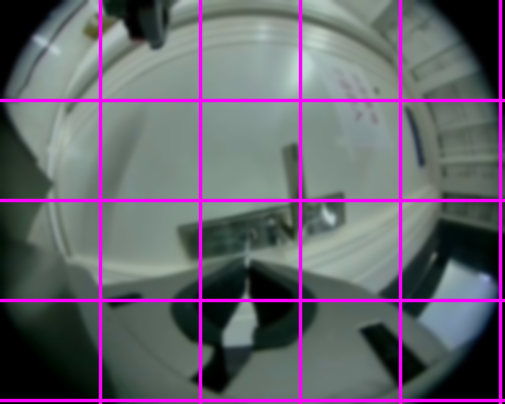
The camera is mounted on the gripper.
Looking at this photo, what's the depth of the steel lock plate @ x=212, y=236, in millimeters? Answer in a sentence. The camera is 203 millimeters from the steel lock plate @ x=212, y=236.
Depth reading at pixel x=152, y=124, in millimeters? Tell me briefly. Maybe 185 millimeters.
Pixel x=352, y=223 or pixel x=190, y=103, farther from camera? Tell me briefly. Pixel x=352, y=223, by depth.
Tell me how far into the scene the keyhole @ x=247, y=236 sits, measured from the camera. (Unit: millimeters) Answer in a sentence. It's 204 millimeters away.
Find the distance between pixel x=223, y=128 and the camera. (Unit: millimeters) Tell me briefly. Approximately 196 millimeters.
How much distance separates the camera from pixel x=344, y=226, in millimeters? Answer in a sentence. It's 215 millimeters away.
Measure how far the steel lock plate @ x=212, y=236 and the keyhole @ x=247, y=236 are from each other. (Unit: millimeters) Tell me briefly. Just about 63 millimeters.
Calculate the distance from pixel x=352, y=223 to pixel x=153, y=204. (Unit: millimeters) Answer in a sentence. I get 429 millimeters.
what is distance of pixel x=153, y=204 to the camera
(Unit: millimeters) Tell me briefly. 202 millimeters.
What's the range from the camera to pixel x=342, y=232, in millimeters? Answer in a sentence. Pixel x=342, y=232 sits about 213 millimeters away.
